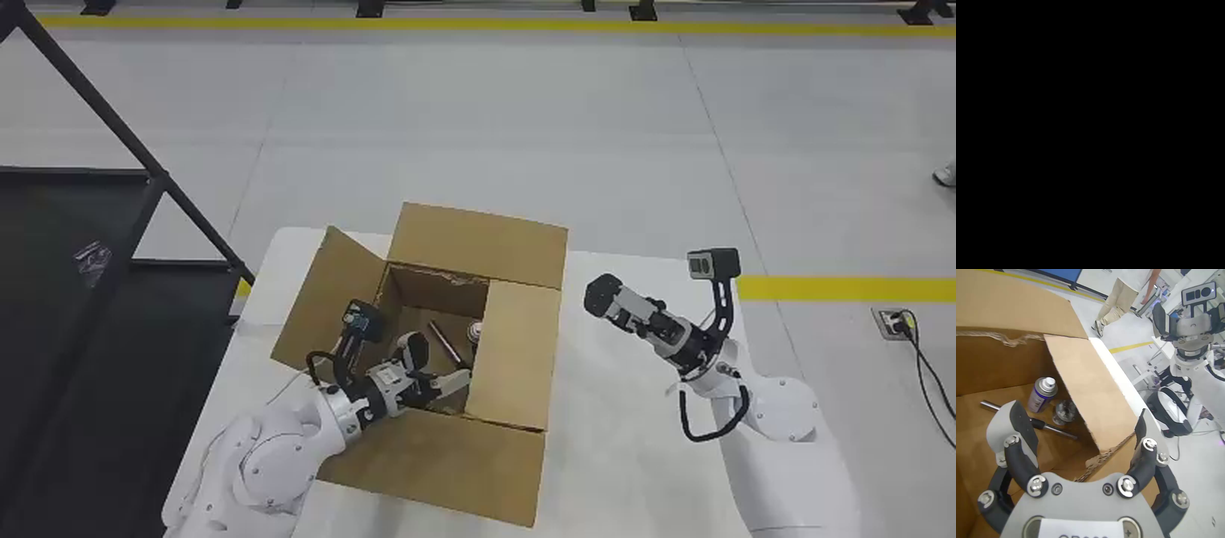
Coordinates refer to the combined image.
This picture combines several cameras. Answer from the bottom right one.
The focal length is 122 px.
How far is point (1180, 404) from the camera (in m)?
1.62
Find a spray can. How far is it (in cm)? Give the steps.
Location: (1042, 395)
Edges: (1032, 391), (1052, 398)
Apparent size = √((1052 - 1032)² + (398 - 391)²) = 21 px
Real size ≈ 4.3 cm
Depth = focal length × real size / apparent size = 122 × 4.3 / 21 = 25.0 cm
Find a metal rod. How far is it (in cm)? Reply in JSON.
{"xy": [1060, 431], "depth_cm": 30.0}
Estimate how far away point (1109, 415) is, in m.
0.22
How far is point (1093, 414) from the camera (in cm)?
20.6
